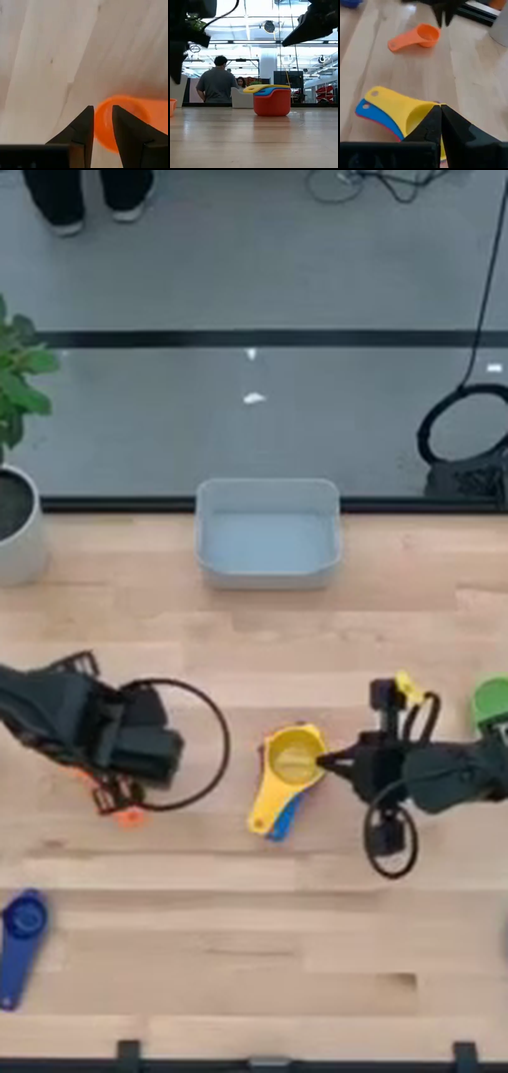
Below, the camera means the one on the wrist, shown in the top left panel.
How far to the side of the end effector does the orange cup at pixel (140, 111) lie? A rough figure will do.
right 4 cm
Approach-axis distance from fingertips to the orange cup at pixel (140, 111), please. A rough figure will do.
~3 cm
